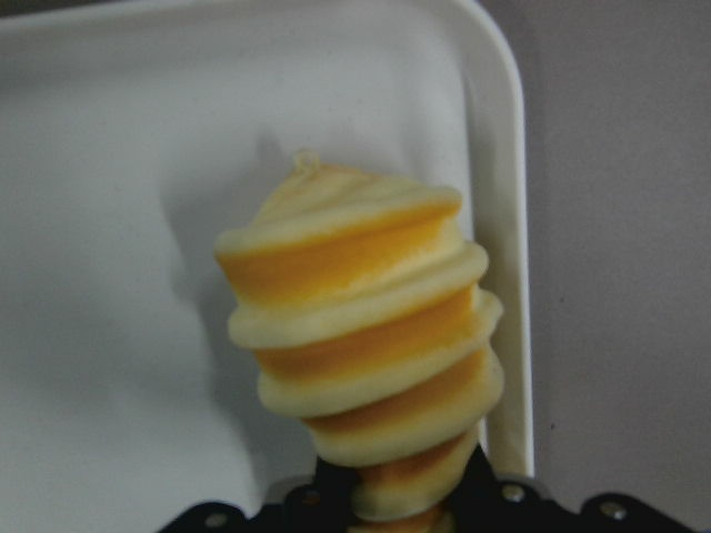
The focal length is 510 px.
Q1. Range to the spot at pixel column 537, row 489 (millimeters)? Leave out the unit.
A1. 120

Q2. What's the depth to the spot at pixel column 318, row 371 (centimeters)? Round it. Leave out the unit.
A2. 11

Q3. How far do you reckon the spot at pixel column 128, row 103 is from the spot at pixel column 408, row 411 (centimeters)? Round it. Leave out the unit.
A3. 10

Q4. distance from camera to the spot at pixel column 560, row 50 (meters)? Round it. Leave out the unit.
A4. 0.13

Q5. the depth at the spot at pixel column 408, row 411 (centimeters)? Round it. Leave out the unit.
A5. 11

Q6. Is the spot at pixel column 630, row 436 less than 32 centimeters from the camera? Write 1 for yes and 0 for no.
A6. 1

